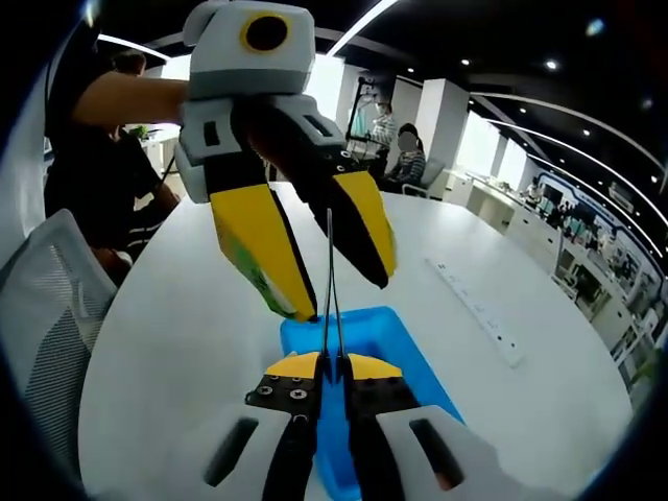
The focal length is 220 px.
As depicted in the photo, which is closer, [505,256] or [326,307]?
[326,307]

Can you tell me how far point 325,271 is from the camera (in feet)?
1.151

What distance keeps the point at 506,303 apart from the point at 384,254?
0.452 m

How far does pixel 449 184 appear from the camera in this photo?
394.6 cm

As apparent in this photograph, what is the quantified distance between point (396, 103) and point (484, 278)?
4.474m

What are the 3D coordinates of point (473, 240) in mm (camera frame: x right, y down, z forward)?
(445, -48, 611)

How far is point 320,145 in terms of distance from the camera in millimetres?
95

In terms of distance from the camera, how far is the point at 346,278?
347 mm

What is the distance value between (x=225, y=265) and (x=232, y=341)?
0.464 ft

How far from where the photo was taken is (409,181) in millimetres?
2054

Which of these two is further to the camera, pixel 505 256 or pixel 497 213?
pixel 497 213

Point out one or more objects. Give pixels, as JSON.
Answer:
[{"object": "tweezers", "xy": [331, 283]}]

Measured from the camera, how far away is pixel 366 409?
0.060 meters

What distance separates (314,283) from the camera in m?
0.322

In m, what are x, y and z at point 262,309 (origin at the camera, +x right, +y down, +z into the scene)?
(-0.092, 0.068, 0.262)

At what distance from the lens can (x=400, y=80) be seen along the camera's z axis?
3294 mm

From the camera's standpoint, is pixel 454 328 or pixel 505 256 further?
pixel 505 256

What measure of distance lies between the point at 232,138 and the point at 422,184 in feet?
7.513
